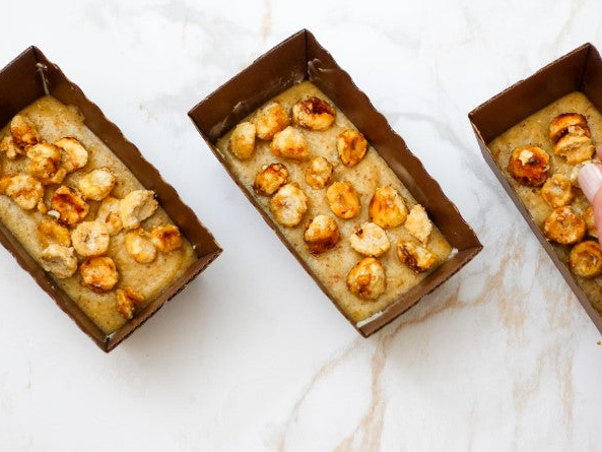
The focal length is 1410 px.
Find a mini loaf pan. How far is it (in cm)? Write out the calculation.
Location: (375, 130)
Endpoints: (250, 66), (457, 270)
Size in pixels = sqrt((457 - 250)**2 + (270 - 66)**2) = 291 px
True size ~ 14.5 cm
Distance from the camera = focal length * true size / size in pixels = 1410 * 14.5 / 291 = 70.3 cm
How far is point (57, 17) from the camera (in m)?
0.764
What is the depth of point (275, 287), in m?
0.726
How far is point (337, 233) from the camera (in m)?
0.701
